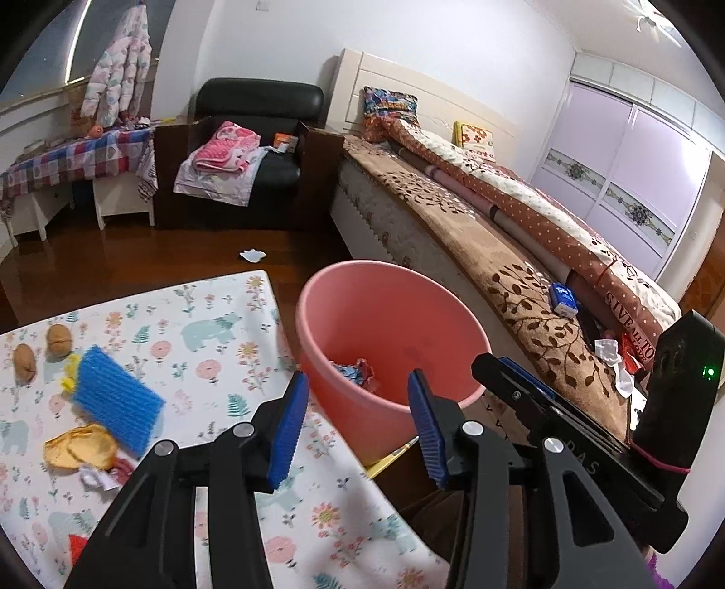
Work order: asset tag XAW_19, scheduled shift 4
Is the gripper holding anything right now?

No, its jaws are open and there is nothing gripped between them.

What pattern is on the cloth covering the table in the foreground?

It has a printed pattern of flowers, leaves and animal shapes on a white background.

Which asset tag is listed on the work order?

XAW_19

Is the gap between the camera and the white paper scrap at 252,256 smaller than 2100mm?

yes

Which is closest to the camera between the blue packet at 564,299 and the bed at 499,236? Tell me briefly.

The blue packet, I think.

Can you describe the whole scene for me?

This is a bedroom with a table in the foreground, where some cloths and a couple of round brown items are lying. A large pink tub stands beside the table, next to a bed with patterned bedding. Further back there are a dark armchair with fabric on it, a table with a checked cloth, and a wardrobe with pale purple doors.

